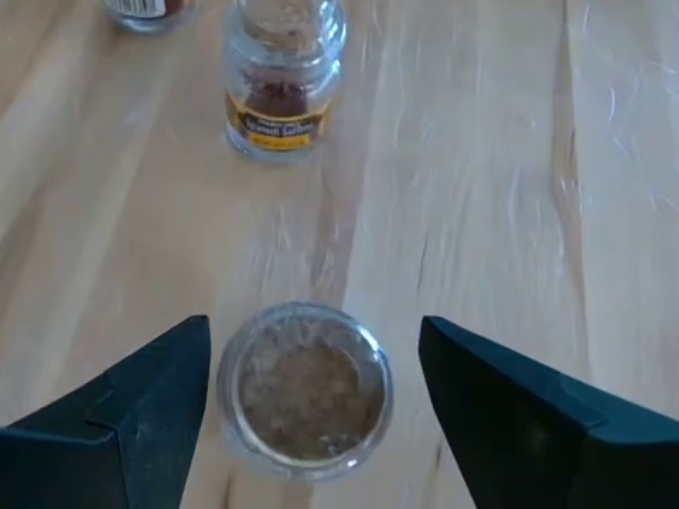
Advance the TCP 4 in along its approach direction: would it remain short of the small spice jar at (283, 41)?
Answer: no
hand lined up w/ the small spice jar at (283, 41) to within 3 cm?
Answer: no
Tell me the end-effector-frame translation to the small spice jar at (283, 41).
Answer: left by 0.3 in / up by 2.7 in / forward by 2.1 in
